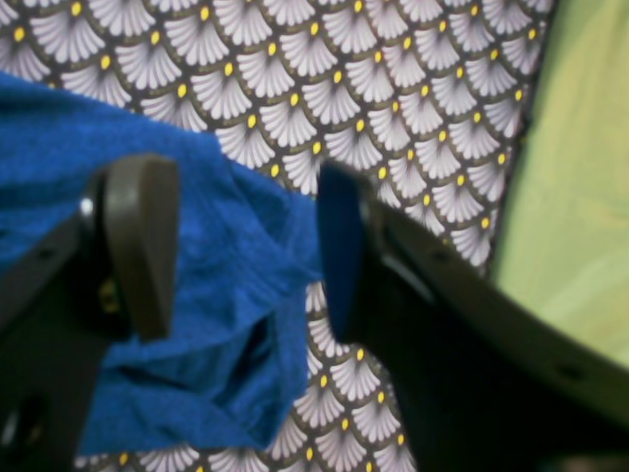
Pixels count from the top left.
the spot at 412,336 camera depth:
82 mm.
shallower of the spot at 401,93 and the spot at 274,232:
The spot at 274,232.
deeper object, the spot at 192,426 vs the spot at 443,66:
The spot at 443,66.
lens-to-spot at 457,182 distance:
274 mm.
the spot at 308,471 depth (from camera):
243 mm.
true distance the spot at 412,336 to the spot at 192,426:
162 mm.
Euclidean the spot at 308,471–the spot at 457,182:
185 mm.
